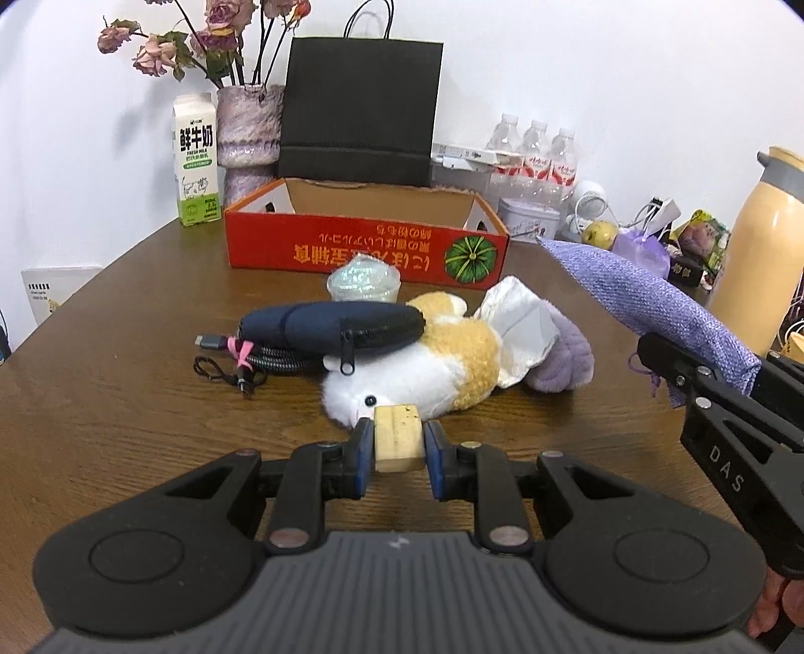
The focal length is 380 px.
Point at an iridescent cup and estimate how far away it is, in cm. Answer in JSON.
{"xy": [365, 284], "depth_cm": 30.5}
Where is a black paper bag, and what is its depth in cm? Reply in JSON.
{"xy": [360, 113], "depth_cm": 53.0}
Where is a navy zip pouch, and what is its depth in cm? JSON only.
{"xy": [332, 327], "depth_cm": 20.1}
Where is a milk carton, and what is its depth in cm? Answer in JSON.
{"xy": [197, 161], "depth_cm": 51.5}
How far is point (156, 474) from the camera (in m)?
0.180
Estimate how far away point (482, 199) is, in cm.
54.3
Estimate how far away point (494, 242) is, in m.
0.396
